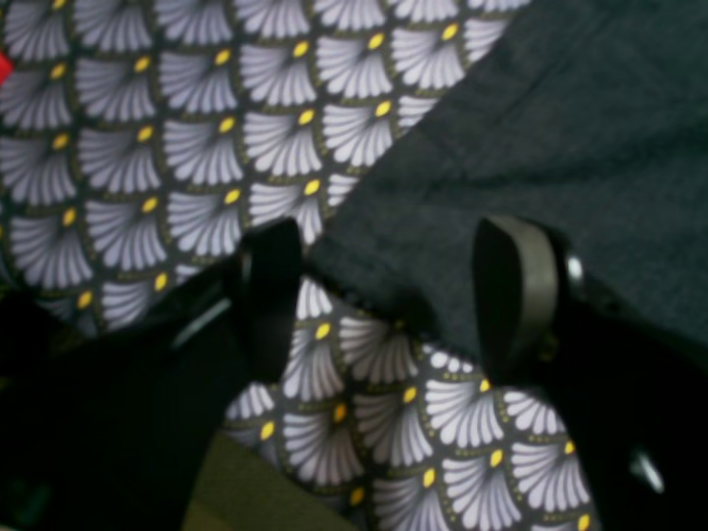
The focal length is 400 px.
Question: How far does point (504, 68) lie from the point of view of this shot in inches?
Answer: roughly 5.9 in

Question: What distance separates point (260, 200) from the camera in inches?
Answer: roughly 6.0 in

Question: Any idea how far point (686, 147) is from point (344, 367) in inches?
Answer: roughly 6.3 in

Question: For this image, determine the depth of point (344, 367). (Unit: inches)
Answer: roughly 5.7 in

